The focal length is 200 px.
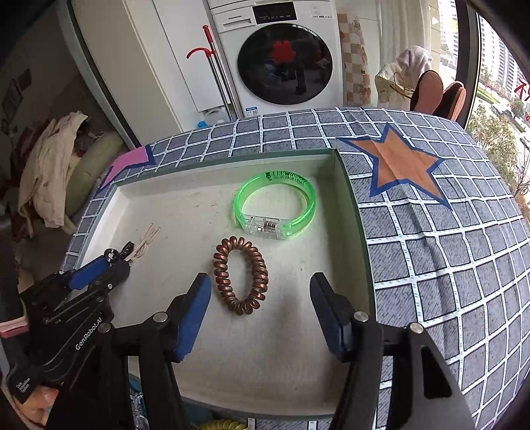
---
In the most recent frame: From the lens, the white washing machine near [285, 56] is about 0.76 m away.
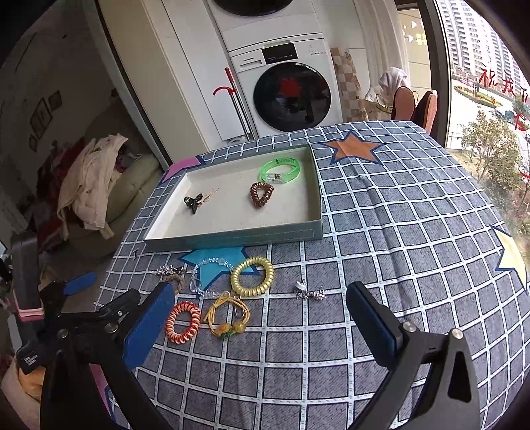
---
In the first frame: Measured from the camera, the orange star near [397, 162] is 0.20 m away.
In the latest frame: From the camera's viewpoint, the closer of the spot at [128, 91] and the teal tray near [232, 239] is the teal tray near [232, 239].
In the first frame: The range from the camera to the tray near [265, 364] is 0.12 m.
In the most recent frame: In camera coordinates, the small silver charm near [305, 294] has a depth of 0.21 m.
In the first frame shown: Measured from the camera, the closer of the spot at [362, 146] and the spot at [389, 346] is the spot at [389, 346].
